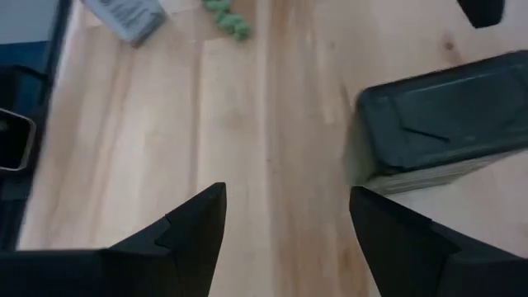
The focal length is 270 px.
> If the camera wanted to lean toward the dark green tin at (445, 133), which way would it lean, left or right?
right
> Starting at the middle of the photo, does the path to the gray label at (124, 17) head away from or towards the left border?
towards
